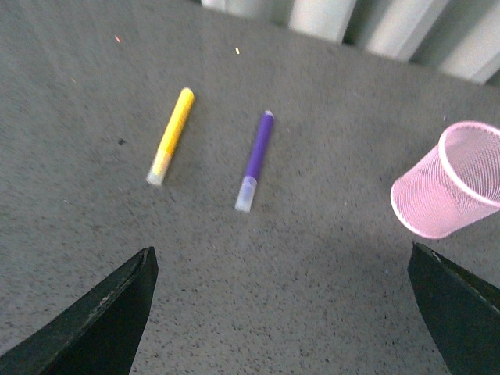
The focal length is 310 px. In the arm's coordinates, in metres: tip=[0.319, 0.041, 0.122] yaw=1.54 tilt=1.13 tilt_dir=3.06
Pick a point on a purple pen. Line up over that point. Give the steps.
Purple pen: at (248, 185)
Going straight down, the gripper lands at: (229, 347)
Offset right in the picture ≈ 0.012 m
Offset up in the picture ≈ 0.154 m
Picture right, in the arm's axes = (cos(yaw), sin(yaw)) = (cos(1.54), sin(1.54)) = (0.031, 1.000)
Picture up, in the arm's axes = (-sin(yaw), cos(yaw)) = (-1.000, 0.031)
Move = offset right · picture right + offset up · picture up = 0.012 · (0.031, 1.000) + 0.154 · (-1.000, 0.031) = (-0.154, 0.017) m
Goal = tip + move = (0.319, 0.041) + (-0.154, 0.017) = (0.165, 0.058) m
Length of the move = √((-0.154)² + 0.017²) = 0.155 m
Already lined up (within 0.02 m)? 0.155 ≥ 0.02, so no
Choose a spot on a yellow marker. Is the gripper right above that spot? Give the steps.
Yellow marker: at (155, 177)
Going straight down, the gripper lands at: (229, 347)
Offset right in the picture ≈ -0.088 m
Offset up in the picture ≈ 0.157 m
Picture right, in the arm's axes = (cos(yaw), sin(yaw)) = (cos(1.54), sin(1.54)) = (0.031, 1.000)
Picture up, in the arm's axes = (-sin(yaw), cos(yaw)) = (-1.000, 0.031)
Move = offset right · picture right + offset up · picture up = -0.088 · (0.031, 1.000) + 0.157 · (-1.000, 0.031) = (-0.160, -0.083) m
Goal = tip + move = (0.319, 0.041) + (-0.160, -0.083) = (0.159, -0.042) m
Length of the move = √((-0.160)² + (-0.083)²) = 0.180 m
Lined up (within 0.02 m)? 0.180 ≥ 0.02, so no
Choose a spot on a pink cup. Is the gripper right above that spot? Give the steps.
Pink cup: at (450, 191)
Going straight down, the gripper lands at: (229, 347)
Offset right in the picture ≈ 0.179 m
Offset up in the picture ≈ 0.113 m
Picture right, in the arm's axes = (cos(yaw), sin(yaw)) = (cos(1.54), sin(1.54)) = (0.031, 1.000)
Picture up, in the arm's axes = (-sin(yaw), cos(yaw)) = (-1.000, 0.031)
Move = offset right · picture right + offset up · picture up = 0.179 · (0.031, 1.000) + 0.113 · (-1.000, 0.031) = (-0.107, 0.183) m
Goal = tip + move = (0.319, 0.041) + (-0.107, 0.183) = (0.212, 0.224) m
Length of the move = √((-0.107)² + 0.183²) = 0.212 m
Lined up (within 0.02 m)? 0.212 ≥ 0.02, so no
